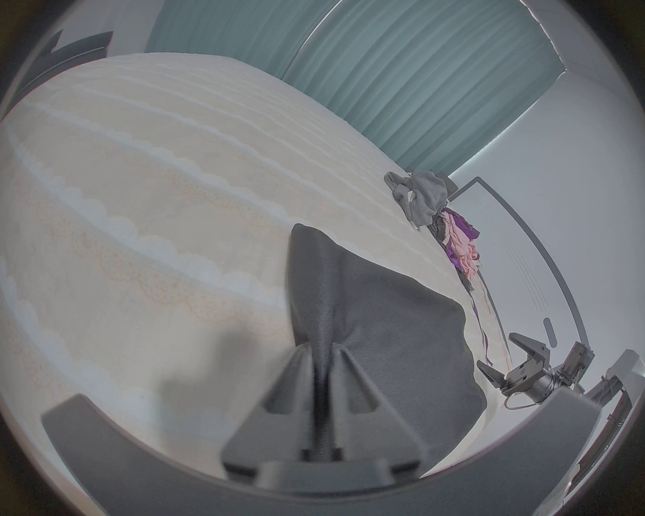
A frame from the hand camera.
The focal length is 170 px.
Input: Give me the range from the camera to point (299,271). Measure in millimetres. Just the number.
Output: 118
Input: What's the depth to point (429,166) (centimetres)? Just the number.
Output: 140.5
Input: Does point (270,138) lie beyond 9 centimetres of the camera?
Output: Yes
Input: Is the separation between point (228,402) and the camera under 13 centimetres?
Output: Yes
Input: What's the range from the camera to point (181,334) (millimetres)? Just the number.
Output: 66
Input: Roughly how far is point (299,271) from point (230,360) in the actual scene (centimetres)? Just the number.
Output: 6.9
